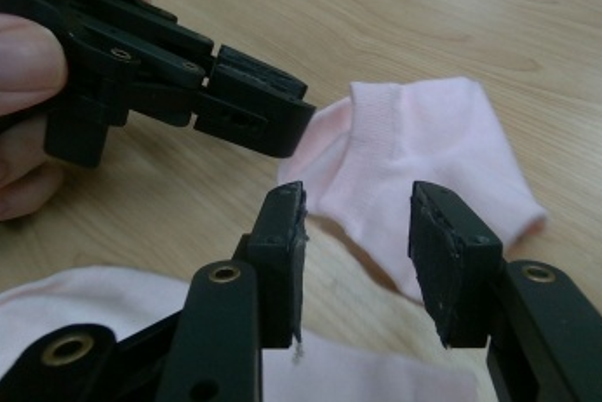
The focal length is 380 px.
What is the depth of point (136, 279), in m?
0.151
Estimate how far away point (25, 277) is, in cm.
15.6
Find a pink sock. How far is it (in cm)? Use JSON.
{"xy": [416, 131], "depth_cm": 16.5}
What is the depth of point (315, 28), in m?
0.236
